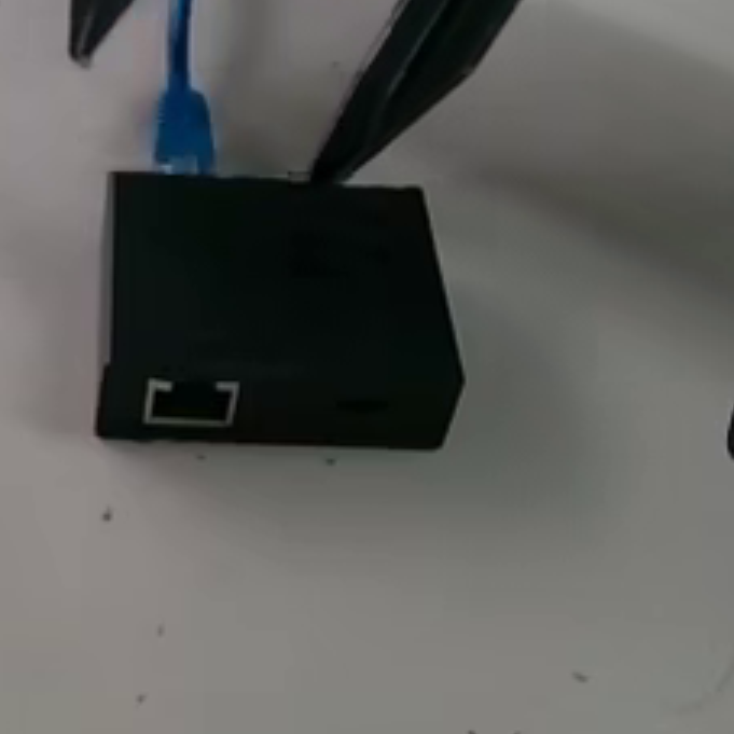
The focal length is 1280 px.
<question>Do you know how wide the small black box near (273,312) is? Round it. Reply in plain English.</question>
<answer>The estimated width of the small black box near (273,312) is 5 centimeters.</answer>
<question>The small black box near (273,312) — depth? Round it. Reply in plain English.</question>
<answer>Along the camera's viewing axis, the small black box near (273,312) is 20 centimeters out.</answer>
